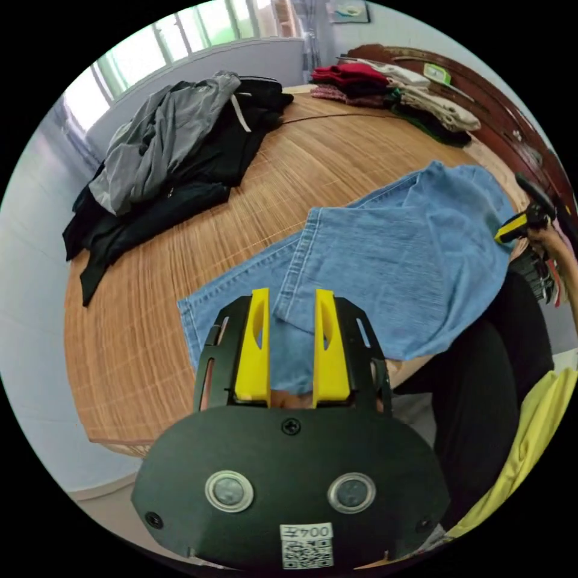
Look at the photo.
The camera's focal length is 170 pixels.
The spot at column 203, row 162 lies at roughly 38.3 cm from the camera.
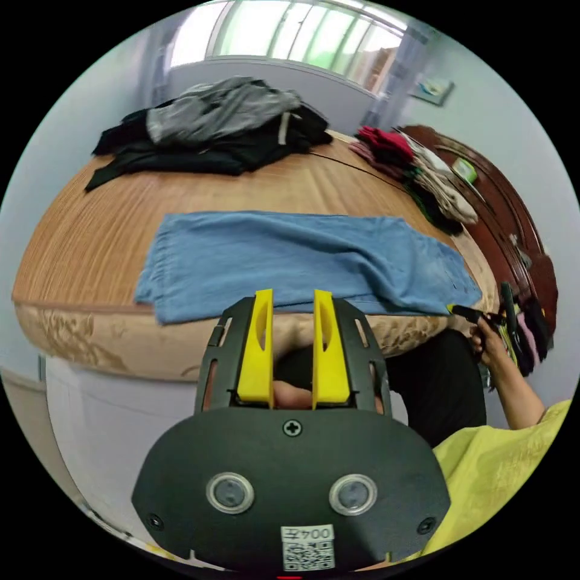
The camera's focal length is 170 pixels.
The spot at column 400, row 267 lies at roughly 55.1 cm from the camera.
